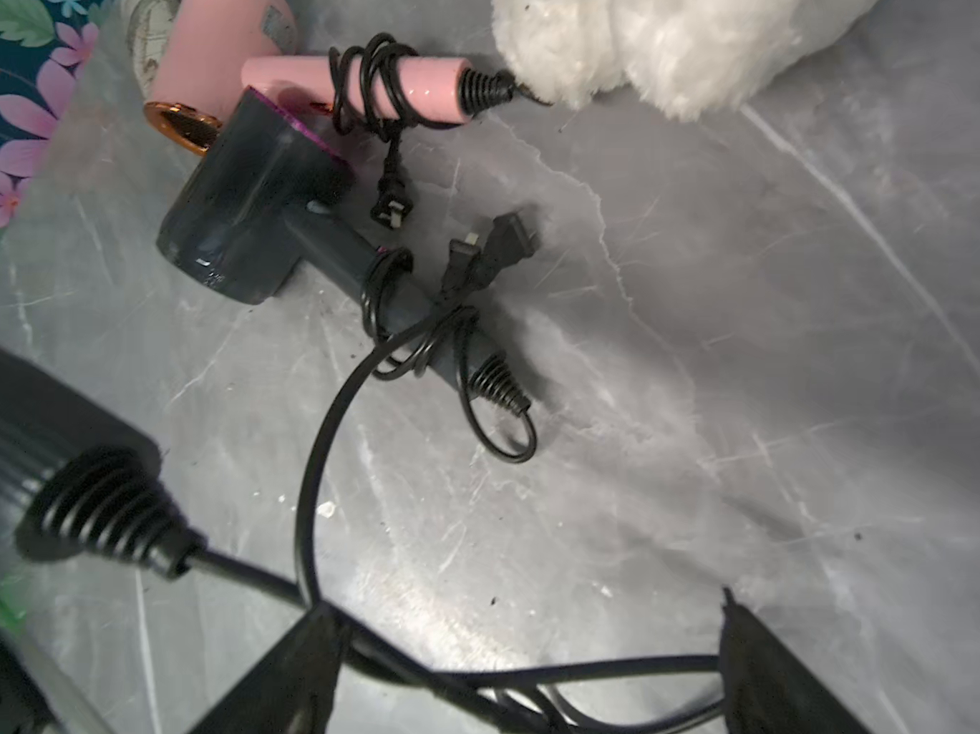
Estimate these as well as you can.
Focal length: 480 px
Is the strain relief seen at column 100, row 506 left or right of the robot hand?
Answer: For the strain relief seen at column 100, row 506, it's left.
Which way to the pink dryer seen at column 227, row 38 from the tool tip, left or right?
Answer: Should be left.
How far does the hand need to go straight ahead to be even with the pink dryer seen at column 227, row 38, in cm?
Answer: The pink dryer seen at column 227, row 38: 32.1 centimeters.
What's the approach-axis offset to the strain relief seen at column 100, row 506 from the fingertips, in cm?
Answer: 2.5 centimeters along the approach axis.
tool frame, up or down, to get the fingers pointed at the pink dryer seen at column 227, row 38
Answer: Move the gripper up.
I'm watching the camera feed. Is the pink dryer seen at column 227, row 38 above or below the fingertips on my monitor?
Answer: In the shot, the pink dryer seen at column 227, row 38 is above the fingertips.
